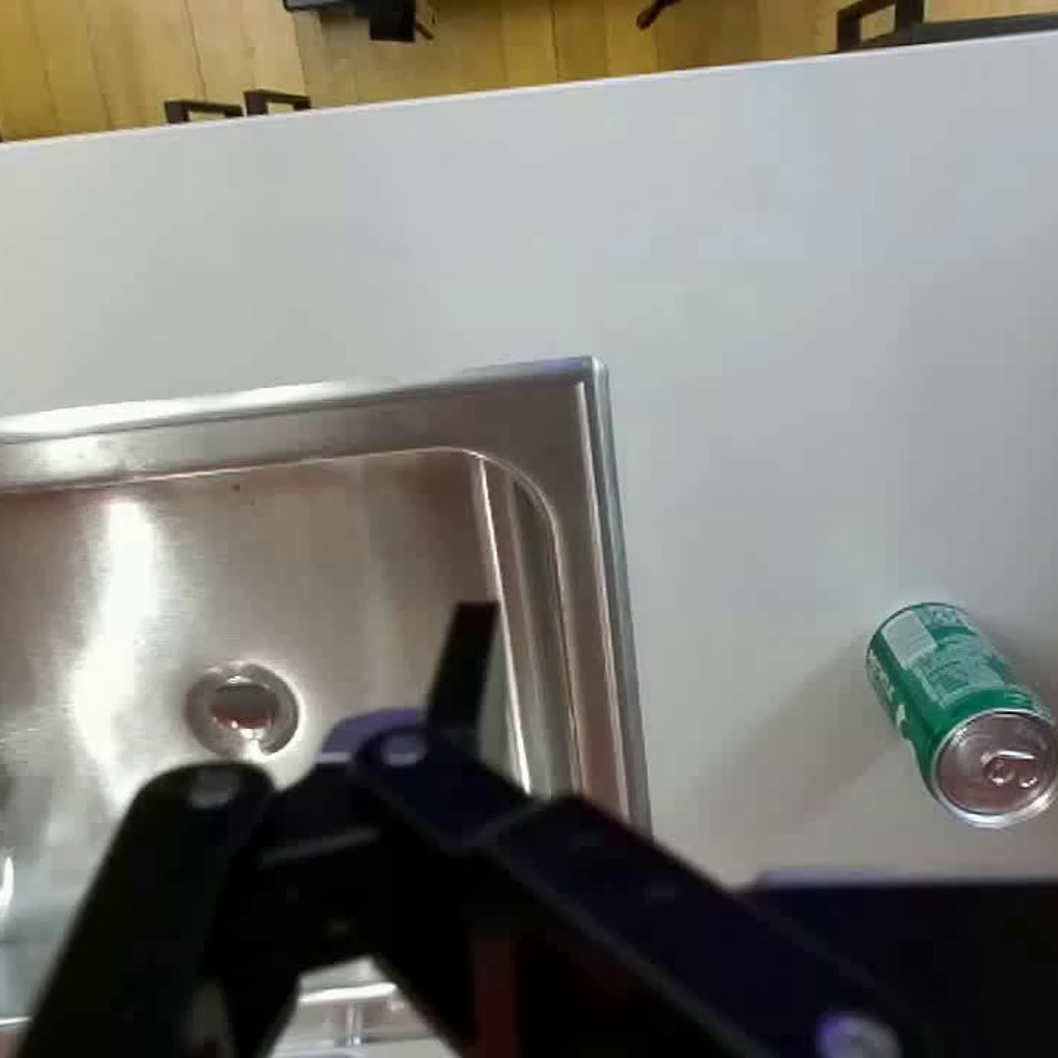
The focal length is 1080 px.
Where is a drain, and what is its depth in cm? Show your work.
Location: (244, 707)
Edge pixels: (185, 710), (297, 710)
Size in pixels = 297 - 185 = 112 px
Real size ≈ 6.5 cm
Depth = focal length · real size / size in pixels = 1080 · 6.5 / 112 = 62.7 cm
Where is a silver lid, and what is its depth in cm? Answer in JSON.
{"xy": [1001, 751], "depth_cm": 42.6}
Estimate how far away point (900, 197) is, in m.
0.446
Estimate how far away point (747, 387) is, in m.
0.471
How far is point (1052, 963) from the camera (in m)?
0.087
